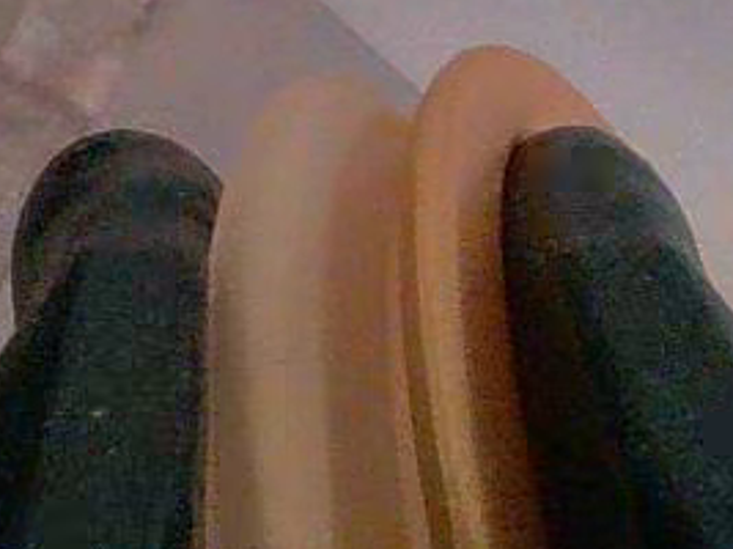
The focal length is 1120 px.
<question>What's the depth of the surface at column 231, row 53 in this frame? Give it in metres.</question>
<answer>0.663 meters</answer>
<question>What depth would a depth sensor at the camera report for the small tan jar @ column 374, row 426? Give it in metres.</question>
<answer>0.070 meters</answer>
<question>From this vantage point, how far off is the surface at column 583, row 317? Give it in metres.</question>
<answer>0.068 meters</answer>
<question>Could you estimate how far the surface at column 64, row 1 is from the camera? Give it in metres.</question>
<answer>0.643 meters</answer>
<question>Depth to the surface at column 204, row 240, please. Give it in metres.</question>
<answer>0.080 meters</answer>
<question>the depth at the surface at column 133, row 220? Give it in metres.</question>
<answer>0.077 meters</answer>
